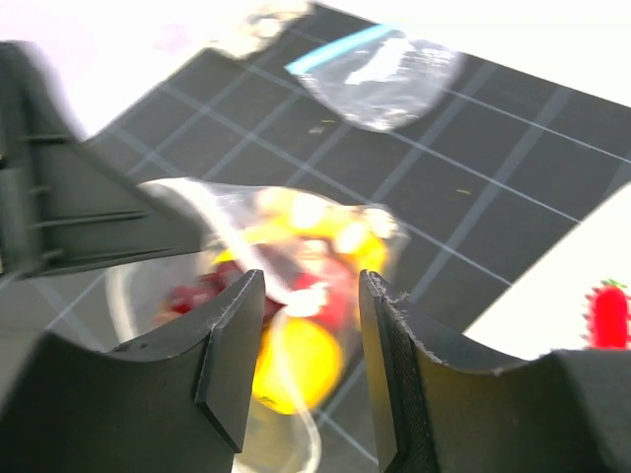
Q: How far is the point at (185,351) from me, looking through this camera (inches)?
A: 2.8 in.
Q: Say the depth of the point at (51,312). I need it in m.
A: 0.455 m.
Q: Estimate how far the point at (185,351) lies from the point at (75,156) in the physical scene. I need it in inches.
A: 6.0 in.
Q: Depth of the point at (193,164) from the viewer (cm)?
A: 53.7 cm.
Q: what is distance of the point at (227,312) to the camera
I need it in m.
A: 0.099 m.
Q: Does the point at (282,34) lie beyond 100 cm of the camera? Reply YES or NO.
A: NO.
